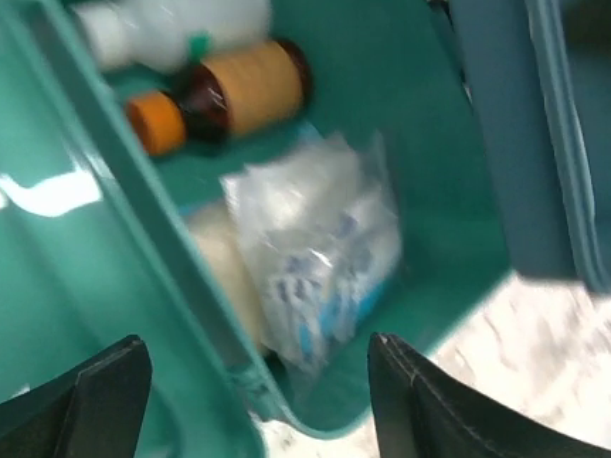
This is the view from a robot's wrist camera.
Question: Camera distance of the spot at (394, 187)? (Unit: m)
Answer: The depth is 0.301 metres.

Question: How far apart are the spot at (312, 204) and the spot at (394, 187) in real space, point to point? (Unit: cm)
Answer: ~6.4 centimetres

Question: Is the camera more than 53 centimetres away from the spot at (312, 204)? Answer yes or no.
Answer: no

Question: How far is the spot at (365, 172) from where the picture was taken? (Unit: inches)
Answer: Approximately 11.1 inches.

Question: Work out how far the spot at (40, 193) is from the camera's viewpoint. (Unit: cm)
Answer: It's about 17.3 centimetres away.

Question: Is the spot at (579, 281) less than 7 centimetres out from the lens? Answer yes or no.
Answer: no

